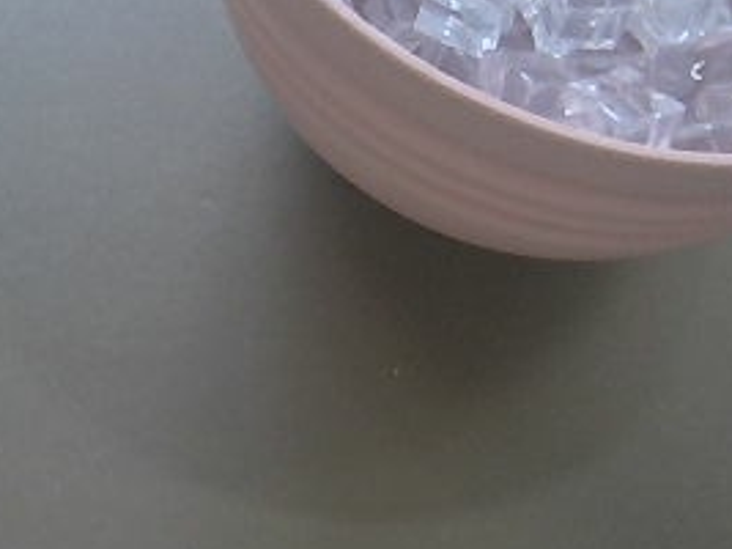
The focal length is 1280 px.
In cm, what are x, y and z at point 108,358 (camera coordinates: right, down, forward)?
(-6.1, 2.0, 29.9)

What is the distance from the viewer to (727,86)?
315mm

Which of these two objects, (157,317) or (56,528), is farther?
(157,317)

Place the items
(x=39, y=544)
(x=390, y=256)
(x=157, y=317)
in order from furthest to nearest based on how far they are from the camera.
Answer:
(x=390, y=256), (x=157, y=317), (x=39, y=544)

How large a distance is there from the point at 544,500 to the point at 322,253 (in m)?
0.085

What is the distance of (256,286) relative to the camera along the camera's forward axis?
0.321m

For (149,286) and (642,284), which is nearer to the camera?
(149,286)

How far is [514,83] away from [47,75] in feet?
0.391

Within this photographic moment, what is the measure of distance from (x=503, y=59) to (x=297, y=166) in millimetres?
69

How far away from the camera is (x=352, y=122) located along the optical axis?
267 millimetres

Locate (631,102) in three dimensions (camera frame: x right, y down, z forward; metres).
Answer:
(0.061, -0.039, 0.301)

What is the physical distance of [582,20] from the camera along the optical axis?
0.312m

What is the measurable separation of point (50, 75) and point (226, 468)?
11.1 cm

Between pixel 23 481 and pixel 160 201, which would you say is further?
pixel 160 201

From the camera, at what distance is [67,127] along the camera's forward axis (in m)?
0.321

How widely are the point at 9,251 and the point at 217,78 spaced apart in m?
0.078

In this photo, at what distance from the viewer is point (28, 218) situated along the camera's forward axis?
0.307m

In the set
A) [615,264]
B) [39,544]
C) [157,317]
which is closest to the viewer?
[39,544]

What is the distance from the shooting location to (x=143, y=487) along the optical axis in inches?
11.34

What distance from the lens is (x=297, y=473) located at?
304mm

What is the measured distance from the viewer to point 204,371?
30.6 cm

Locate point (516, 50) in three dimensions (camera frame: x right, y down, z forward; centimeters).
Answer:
(3.5, -5.3, 30.8)

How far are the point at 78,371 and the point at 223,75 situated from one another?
0.096 metres
